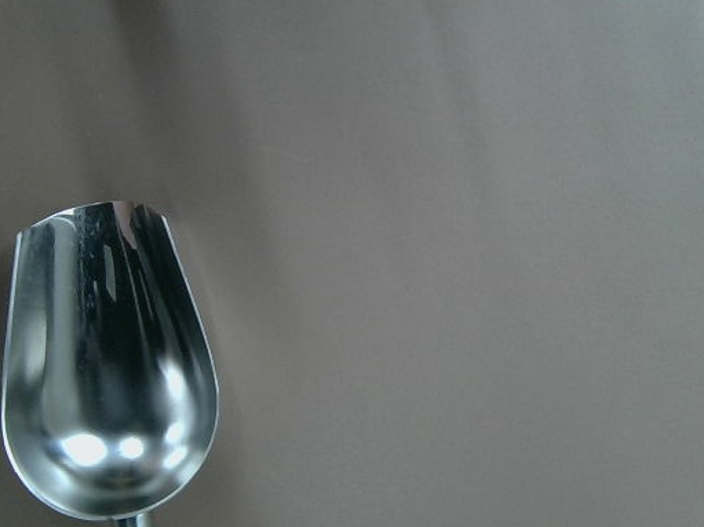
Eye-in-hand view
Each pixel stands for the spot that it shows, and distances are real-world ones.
The segment joining point (480,445) and point (369,92) has a length of 197 mm.
From the viewpoint of this photo, point (369,92) is 333 mm away.
In this image, the depth of point (480,445) is roughly 343 mm.
Relative to the camera, point (225,357) sits at a depth of 332 mm.
The depth of point (342,280) is 335 mm.
From the viewpoint of this photo, point (526,113) is 339 mm away.
In the real scene, point (342,280) and point (343,219) are separated by 32 mm, point to point.
